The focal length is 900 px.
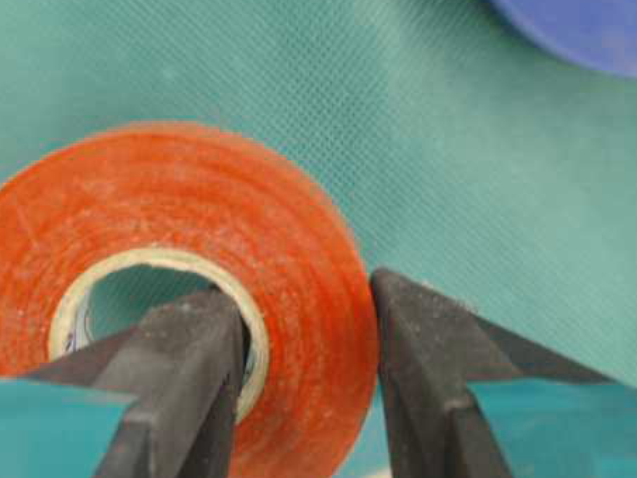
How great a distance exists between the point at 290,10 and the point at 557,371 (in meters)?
0.103

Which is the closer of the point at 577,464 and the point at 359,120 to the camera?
the point at 577,464

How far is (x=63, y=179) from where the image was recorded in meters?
0.136

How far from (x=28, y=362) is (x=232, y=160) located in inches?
1.86

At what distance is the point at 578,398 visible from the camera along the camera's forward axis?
98 mm

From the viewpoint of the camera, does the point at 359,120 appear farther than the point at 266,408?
Yes

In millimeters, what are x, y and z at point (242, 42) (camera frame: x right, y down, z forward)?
(-16, -40, 184)

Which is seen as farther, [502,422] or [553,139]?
[553,139]

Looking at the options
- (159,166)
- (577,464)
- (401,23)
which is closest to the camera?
(577,464)

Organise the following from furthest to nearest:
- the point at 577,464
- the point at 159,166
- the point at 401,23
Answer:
the point at 401,23 > the point at 159,166 > the point at 577,464

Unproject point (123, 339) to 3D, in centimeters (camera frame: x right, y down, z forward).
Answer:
(-2.7, 1.4, 12.4)

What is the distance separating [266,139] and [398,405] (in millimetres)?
78

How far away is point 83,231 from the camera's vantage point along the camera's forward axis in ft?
0.454

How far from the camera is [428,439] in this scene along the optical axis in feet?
0.342

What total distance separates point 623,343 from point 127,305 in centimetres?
11.0

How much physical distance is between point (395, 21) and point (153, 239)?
0.246 ft

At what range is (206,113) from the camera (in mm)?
188

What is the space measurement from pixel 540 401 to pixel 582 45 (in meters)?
0.092

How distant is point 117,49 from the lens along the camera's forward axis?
18.4cm

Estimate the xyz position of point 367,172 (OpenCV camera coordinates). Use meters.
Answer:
(0.010, -0.014, 0.191)

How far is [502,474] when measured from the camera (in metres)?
0.087

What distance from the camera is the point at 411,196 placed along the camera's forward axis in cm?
19.3

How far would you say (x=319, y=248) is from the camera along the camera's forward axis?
0.462ft
